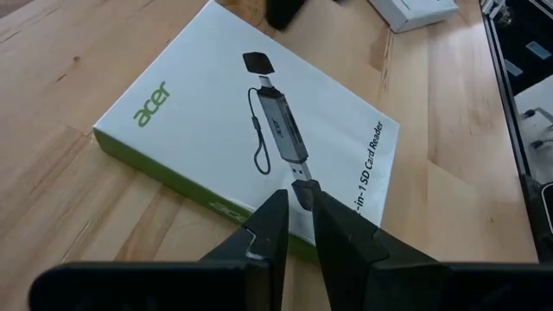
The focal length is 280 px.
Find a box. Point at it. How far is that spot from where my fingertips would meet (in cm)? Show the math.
Where the fingertips would meet: at (304, 206), depth ≈ 11.0 cm
Box: at (177, 130), depth ≈ 9.6 cm
Forward = object depth − fingertip depth = 9.6 − 11.0 = -1.4 cm
Right of the fingertips ≈ -4.5 cm
Down from the fingertips ≈ -2.9 cm
Distance = √(forward² + right² + down²) = √((-1.4)² + (-4.5)² + (-2.9)²) = 5.5 cm
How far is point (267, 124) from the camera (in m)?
0.110
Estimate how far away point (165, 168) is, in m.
0.090
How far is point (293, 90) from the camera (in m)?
0.123
